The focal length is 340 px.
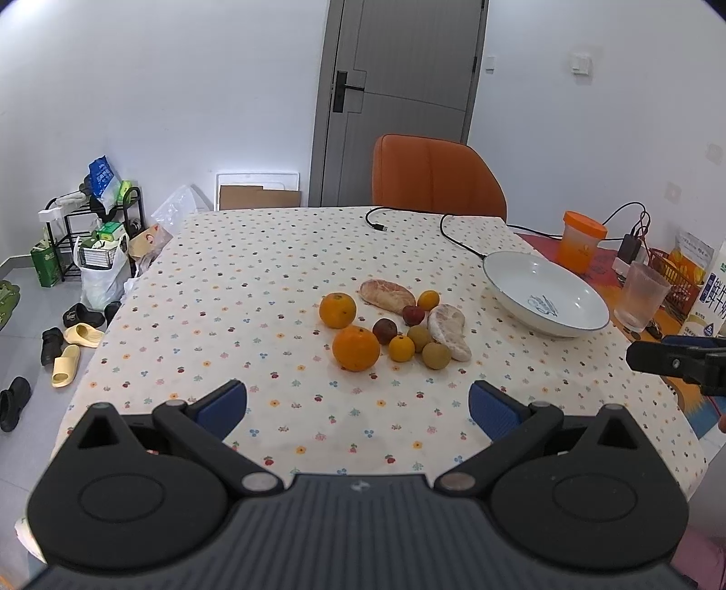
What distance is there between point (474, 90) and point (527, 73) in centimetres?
47.5

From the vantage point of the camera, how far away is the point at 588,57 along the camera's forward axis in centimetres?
78.3

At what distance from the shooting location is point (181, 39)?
115.2 cm

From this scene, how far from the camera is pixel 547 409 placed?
0.087 meters

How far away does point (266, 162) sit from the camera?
167.6 centimetres

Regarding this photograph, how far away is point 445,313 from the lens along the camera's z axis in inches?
14.72

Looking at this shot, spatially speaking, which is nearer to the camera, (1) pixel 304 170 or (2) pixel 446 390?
(2) pixel 446 390

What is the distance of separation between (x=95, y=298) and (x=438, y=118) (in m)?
2.115

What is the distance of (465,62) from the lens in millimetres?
1502

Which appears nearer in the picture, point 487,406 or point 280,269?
point 487,406

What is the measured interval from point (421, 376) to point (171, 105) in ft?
6.087

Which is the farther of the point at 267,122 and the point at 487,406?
the point at 267,122

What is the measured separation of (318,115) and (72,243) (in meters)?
1.694

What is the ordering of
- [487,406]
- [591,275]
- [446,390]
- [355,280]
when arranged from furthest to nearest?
[591,275], [355,280], [446,390], [487,406]

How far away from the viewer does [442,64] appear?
4.925 ft

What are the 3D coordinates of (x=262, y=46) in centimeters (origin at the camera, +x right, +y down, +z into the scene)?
(-49.5, -130.5, 130.0)

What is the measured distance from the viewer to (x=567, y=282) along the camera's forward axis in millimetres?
478

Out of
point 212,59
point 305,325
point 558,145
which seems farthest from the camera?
point 212,59

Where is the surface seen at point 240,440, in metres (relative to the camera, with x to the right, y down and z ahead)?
(-0.090, 0.104, 0.229)

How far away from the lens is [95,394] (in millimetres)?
226

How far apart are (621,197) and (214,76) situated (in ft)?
6.170

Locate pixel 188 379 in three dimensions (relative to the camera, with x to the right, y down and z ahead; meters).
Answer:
(-0.152, 0.068, 0.268)

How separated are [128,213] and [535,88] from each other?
2.201m
